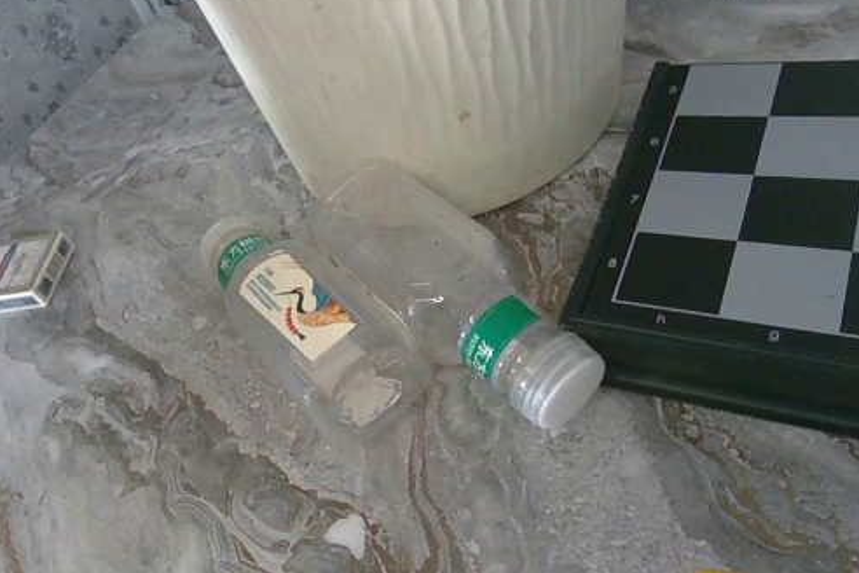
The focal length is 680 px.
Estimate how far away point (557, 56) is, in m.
0.329
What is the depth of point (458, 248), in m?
0.309
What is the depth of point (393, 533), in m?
0.304
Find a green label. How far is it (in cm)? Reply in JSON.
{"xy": [508, 317], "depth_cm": 29.2}
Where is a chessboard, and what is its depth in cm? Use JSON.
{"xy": [734, 285], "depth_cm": 27.1}
